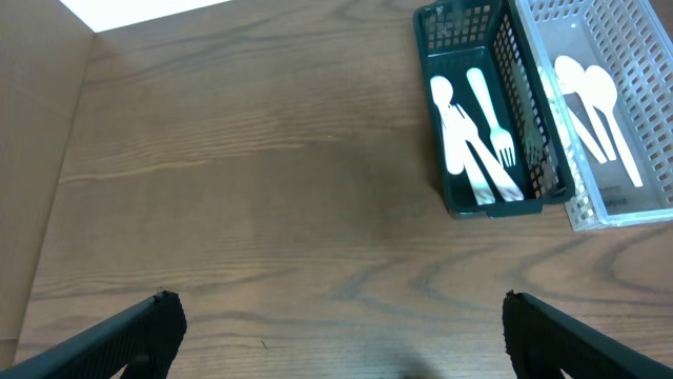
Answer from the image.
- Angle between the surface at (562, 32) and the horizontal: 1 degree
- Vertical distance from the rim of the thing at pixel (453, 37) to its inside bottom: 8 cm
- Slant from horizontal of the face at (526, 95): 86 degrees
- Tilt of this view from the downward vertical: 23 degrees
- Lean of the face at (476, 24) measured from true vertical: 4 degrees
